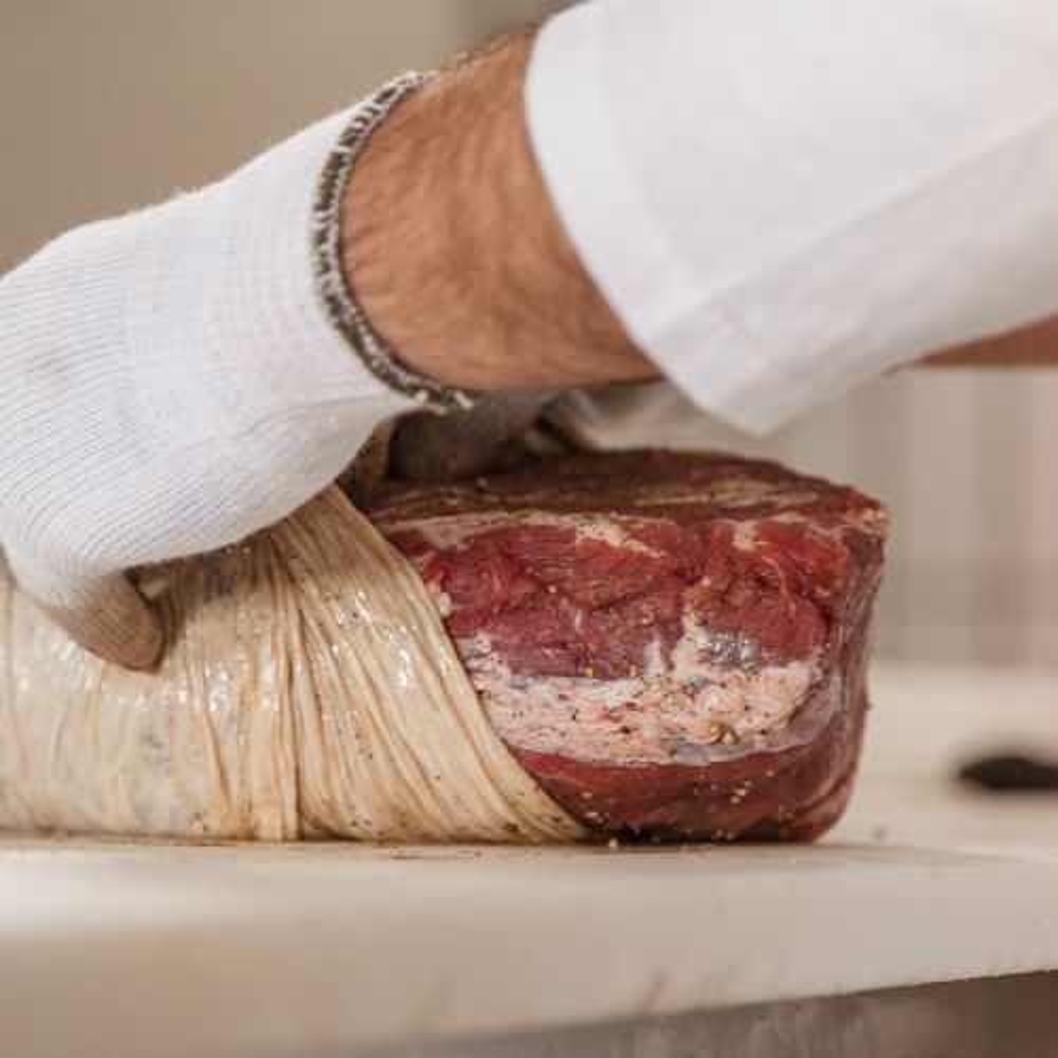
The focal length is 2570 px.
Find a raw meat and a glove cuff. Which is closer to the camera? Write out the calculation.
Raw meat: pixel (661, 633), depth ≈ 72.9 cm
Glove cuff: pixel (335, 274), depth ≈ 60.1 cm
Compare the depths: 60.1 < 72.9
Closer to the camera: glove cuff
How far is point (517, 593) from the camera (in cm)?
74.6
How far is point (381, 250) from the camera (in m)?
0.600
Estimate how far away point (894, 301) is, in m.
0.555
